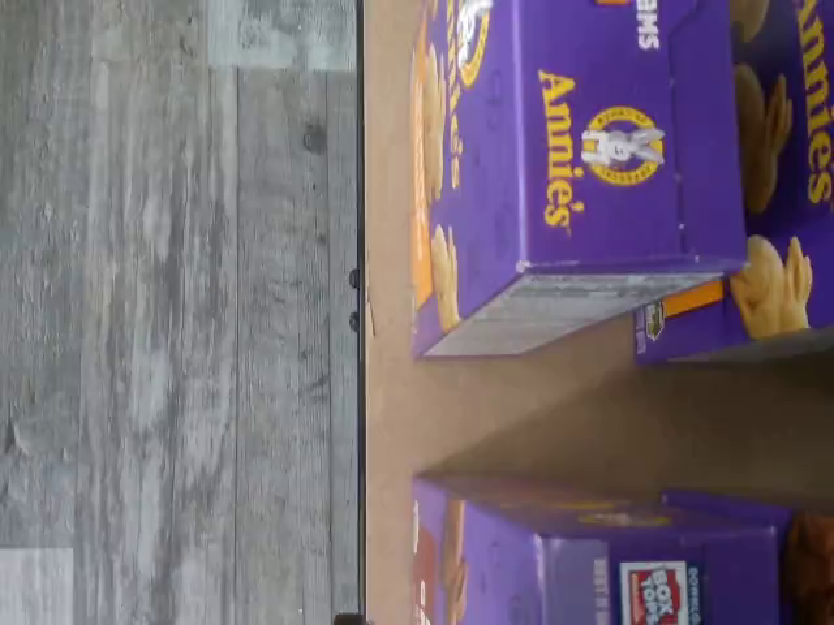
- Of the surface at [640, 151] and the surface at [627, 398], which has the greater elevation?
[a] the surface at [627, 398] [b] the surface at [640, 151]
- [b] the surface at [640, 151]
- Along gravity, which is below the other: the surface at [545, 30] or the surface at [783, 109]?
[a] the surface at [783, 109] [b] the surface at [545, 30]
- [a] the surface at [783, 109]
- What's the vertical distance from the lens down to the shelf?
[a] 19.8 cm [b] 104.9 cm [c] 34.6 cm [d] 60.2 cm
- [c] 34.6 cm
